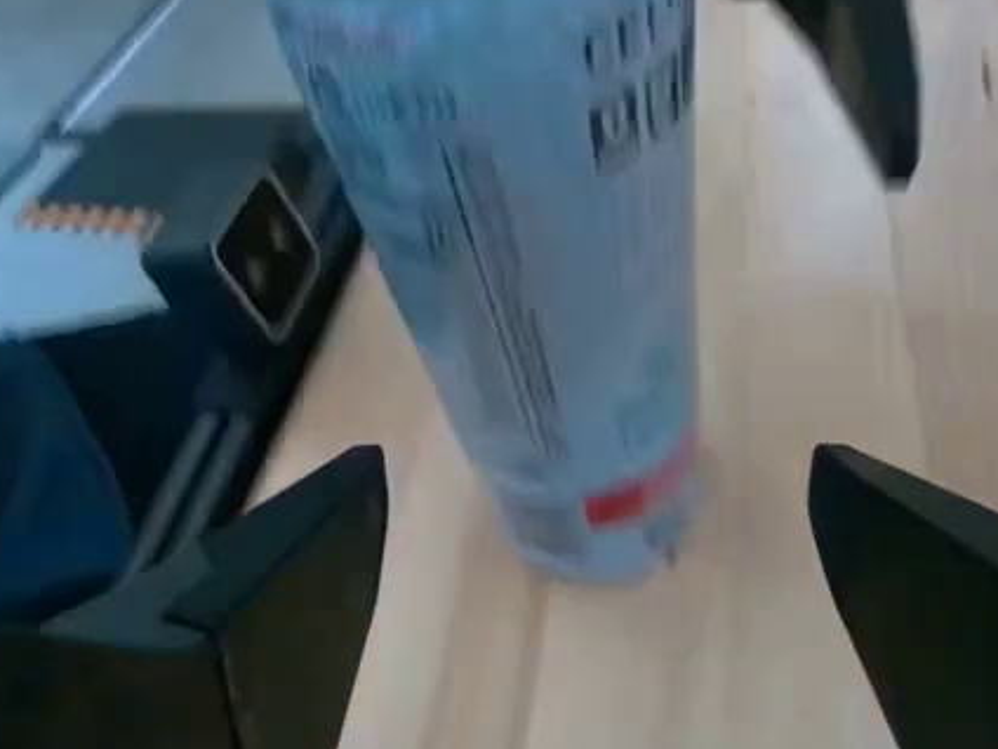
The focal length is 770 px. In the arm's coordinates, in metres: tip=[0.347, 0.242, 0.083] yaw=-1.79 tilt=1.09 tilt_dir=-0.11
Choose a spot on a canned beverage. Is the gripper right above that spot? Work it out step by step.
Canned beverage: at (490, 50)
Where the gripper would land: (648, 682)
Offset right in the image ≈ -0.003 m
Offset up in the image ≈ 0.023 m
Image right, in the arm's axes = (cos(yaw), sin(yaw)) = (cos(-1.79), sin(-1.79)) = (-0.217, -0.976)
Image up, in the arm's axes = (-sin(yaw), cos(yaw)) = (0.976, -0.217)
Move = offset right × image right + offset up × image up = -0.003 × (-0.217, -0.976) + 0.023 × (0.976, -0.217) = (0.023, -0.002) m
Target = tip + move = (0.347, 0.242) + (0.023, -0.002) = (0.370, 0.240) m
Distance to move = √(0.023² + (-0.002)²) = 0.023 m
Lined up (within 0.02 m)? 0.023 ≥ 0.02, so no
